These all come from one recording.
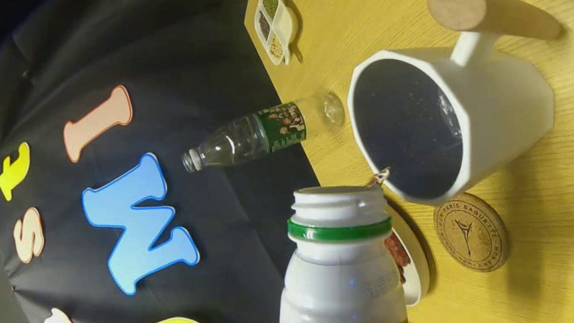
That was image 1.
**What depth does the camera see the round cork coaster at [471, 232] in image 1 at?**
That's 8.1 inches.

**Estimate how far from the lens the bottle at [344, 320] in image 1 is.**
It's about 3.0 inches away.

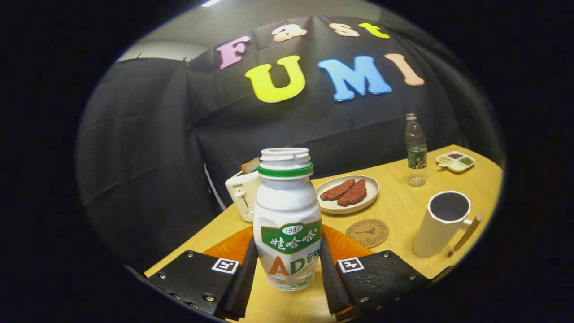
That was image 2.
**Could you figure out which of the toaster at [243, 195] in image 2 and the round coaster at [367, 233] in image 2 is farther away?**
The toaster is further.

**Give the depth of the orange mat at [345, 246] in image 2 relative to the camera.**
Maybe 3.6 inches.

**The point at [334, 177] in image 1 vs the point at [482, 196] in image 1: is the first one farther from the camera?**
Yes

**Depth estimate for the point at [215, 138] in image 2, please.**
Somewhere near 30.1 inches.

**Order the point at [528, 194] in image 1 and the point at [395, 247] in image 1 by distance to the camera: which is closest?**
the point at [528, 194] in image 1

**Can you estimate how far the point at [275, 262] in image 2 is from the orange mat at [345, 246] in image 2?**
Best guess: 2.3 inches.

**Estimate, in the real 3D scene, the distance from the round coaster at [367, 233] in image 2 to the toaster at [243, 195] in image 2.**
Somewhere around 12.7 inches.

